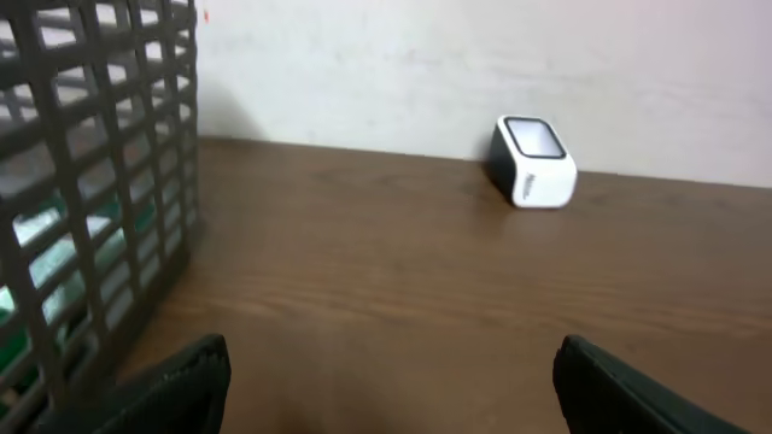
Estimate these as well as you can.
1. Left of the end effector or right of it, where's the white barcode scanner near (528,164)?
right
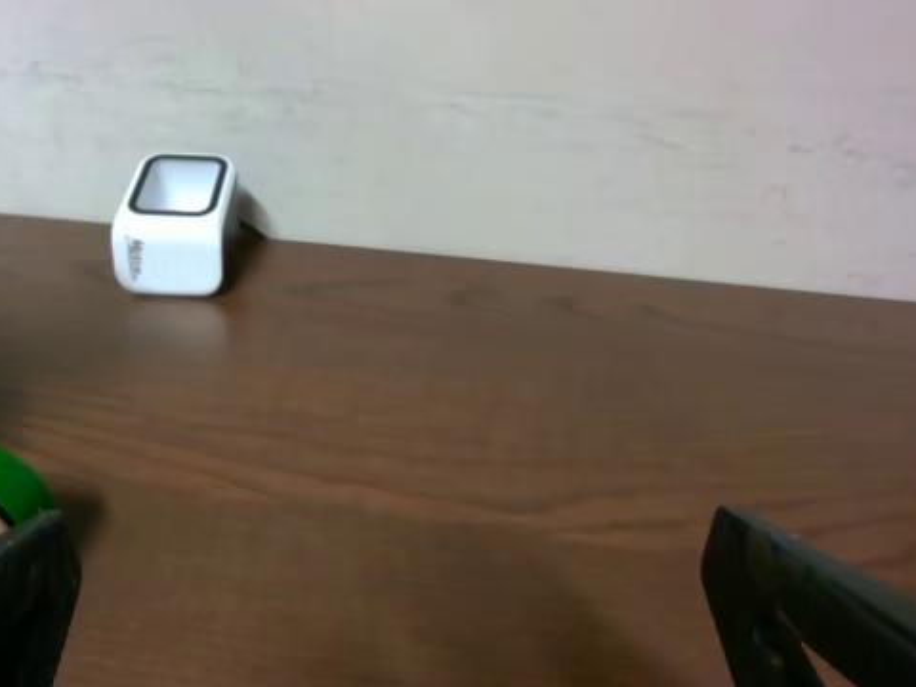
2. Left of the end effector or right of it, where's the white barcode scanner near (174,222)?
left
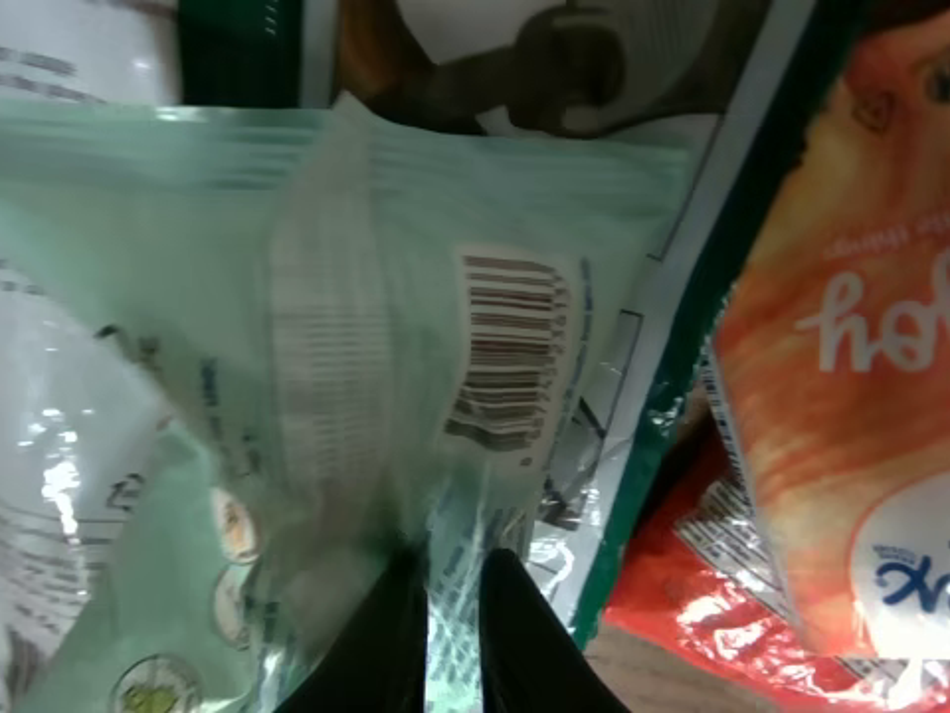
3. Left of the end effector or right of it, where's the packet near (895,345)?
right
